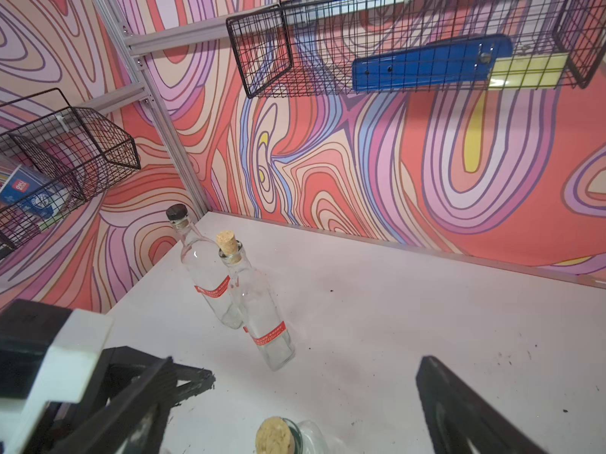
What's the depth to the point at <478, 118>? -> 17.4 in
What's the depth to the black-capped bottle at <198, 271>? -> 16.8 in
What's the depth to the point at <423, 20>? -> 15.4 in
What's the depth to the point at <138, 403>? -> 2.9 in
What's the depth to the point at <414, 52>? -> 11.2 in
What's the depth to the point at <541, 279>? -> 19.7 in
